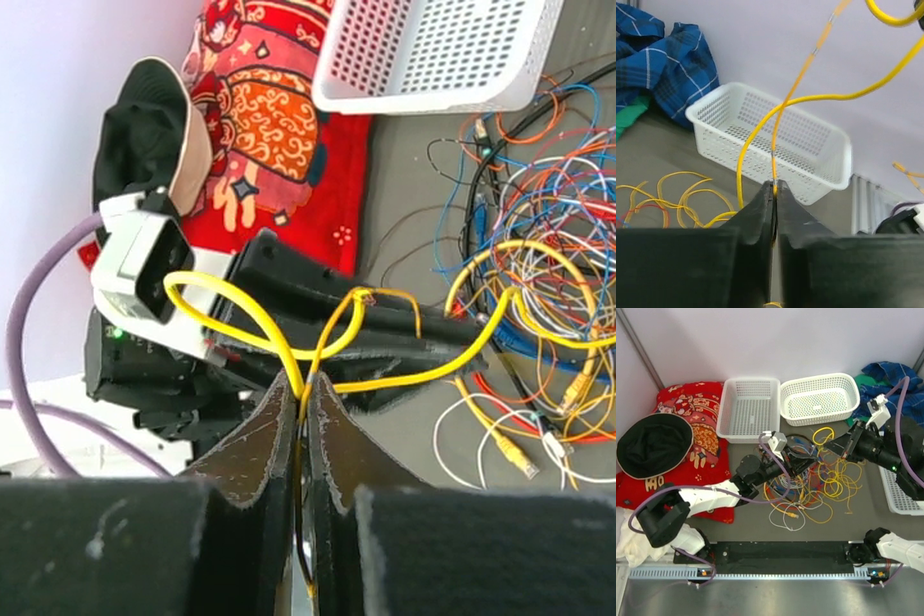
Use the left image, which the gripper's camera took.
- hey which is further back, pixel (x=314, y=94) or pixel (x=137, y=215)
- Pixel (x=314, y=94) is the more distant one.
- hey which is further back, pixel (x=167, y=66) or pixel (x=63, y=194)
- Pixel (x=63, y=194) is the more distant one.
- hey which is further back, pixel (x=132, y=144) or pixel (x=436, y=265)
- Pixel (x=132, y=144) is the more distant one.
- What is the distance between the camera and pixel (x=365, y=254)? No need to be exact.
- 64 centimeters from the camera.
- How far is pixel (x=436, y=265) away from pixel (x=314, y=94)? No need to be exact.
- ~25 centimeters
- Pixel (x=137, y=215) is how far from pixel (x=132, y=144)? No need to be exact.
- Roughly 51 centimeters.
